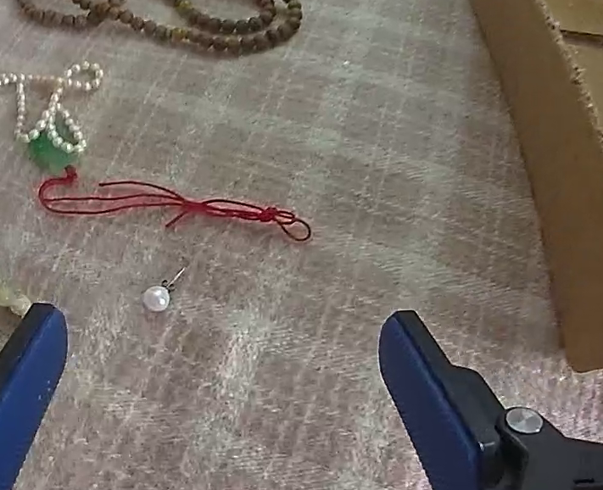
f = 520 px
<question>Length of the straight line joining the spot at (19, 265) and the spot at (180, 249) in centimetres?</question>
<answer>6.1</answer>
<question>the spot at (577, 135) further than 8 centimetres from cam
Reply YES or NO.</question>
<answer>YES</answer>
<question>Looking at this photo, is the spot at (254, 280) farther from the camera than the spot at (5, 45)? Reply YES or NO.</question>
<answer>NO</answer>
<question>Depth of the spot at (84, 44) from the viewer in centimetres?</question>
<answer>21.9</answer>
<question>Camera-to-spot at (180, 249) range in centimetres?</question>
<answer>18.0</answer>
